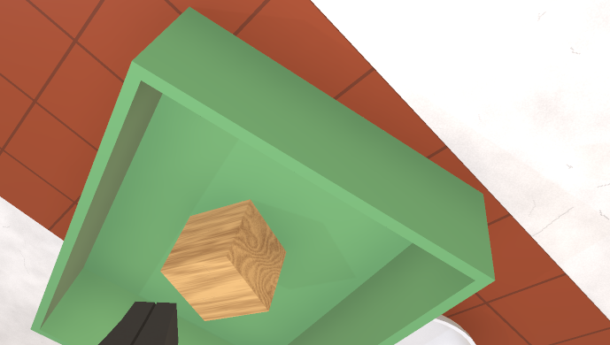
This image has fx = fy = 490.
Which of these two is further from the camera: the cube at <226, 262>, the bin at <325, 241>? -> bin
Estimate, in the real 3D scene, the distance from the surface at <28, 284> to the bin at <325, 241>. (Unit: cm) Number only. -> 28.9
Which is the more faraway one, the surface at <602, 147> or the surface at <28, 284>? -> surface at <28, 284>
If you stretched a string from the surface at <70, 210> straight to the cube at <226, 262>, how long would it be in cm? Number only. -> 15.3
